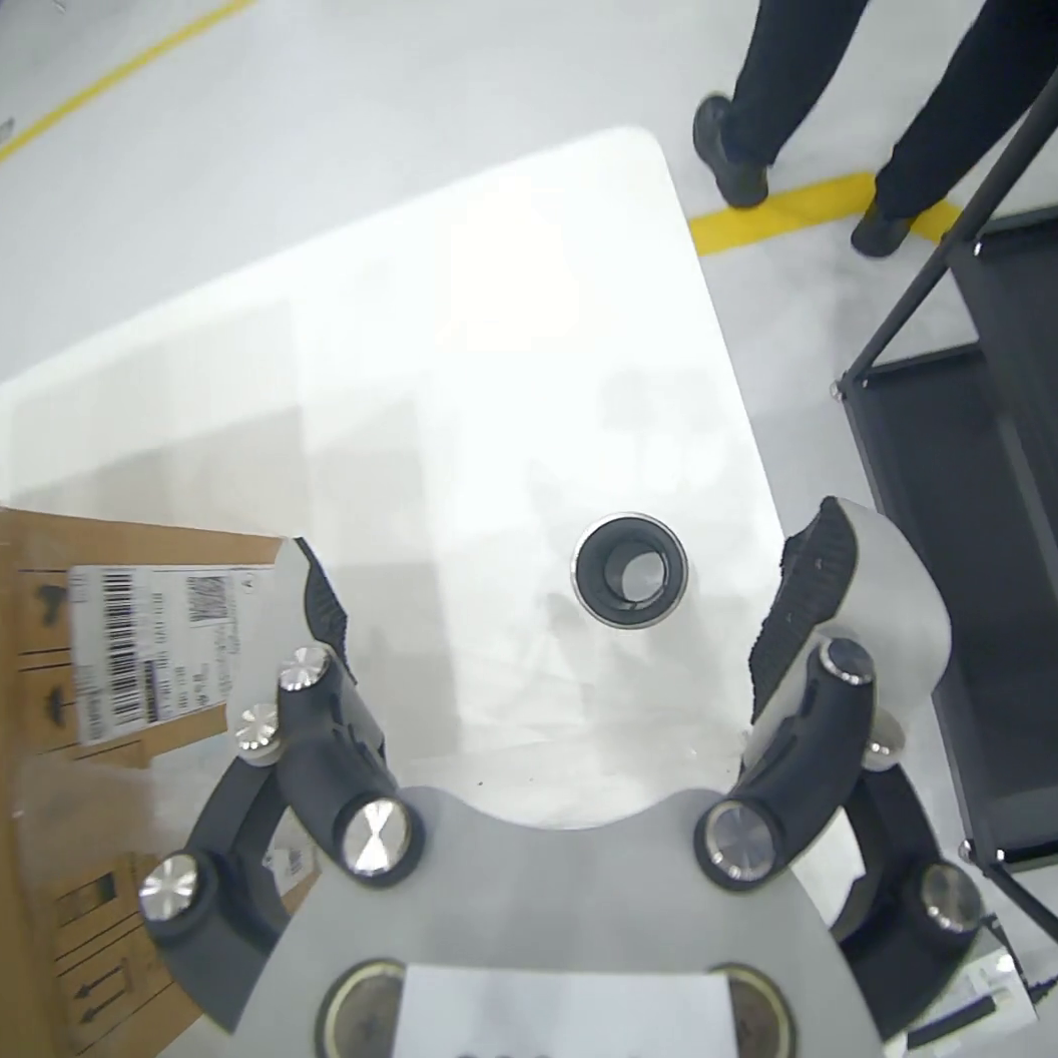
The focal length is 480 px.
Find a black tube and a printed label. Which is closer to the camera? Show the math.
Black tube: at (1038, 126), depth ~ 32.2 cm
Printed label: at (156, 640), depth ~ 22.7 cm
Compare the depths: 22.7 < 32.2
Closer: printed label
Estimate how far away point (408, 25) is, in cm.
120.0
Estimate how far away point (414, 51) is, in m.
1.178
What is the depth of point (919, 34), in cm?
91.9
